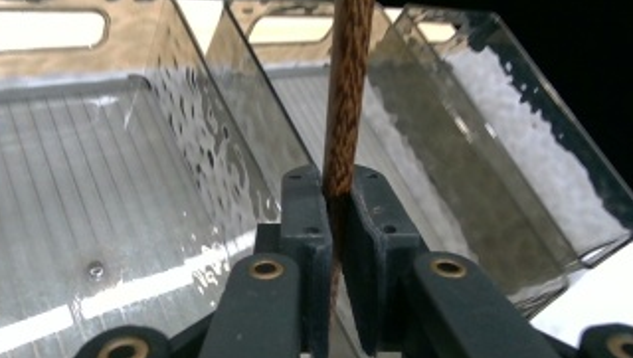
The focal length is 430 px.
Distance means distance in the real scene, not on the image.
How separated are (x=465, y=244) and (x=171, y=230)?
231 mm

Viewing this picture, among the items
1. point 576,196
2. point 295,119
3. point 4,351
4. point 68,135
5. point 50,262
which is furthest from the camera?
point 576,196

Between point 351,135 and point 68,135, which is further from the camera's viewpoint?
point 68,135

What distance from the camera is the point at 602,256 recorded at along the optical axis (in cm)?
34.0

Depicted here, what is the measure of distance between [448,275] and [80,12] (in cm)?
25.7

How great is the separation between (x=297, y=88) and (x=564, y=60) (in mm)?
603

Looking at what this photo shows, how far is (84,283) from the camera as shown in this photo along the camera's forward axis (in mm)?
218

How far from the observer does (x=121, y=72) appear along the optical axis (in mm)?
290

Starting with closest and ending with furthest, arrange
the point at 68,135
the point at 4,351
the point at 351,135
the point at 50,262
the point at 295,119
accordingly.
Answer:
1. the point at 351,135
2. the point at 4,351
3. the point at 50,262
4. the point at 68,135
5. the point at 295,119

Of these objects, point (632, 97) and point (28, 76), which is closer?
point (28, 76)

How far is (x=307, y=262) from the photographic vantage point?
3.04 inches

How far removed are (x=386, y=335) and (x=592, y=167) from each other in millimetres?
440

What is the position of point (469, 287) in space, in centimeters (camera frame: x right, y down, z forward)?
(2.3, 1.6, 6.6)

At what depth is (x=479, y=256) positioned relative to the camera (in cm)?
34.3

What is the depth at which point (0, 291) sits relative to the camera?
7.83 inches

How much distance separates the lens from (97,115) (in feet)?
0.884

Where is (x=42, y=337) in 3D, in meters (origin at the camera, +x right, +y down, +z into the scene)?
(-0.132, 0.076, 0.198)

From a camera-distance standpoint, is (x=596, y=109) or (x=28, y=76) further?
(x=596, y=109)

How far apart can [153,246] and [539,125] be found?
408 mm

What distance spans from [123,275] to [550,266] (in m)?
0.275

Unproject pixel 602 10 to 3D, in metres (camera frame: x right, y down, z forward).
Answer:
(0.458, -0.271, 0.704)

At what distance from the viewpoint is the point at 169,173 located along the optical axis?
0.274 m

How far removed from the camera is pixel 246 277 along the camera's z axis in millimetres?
68
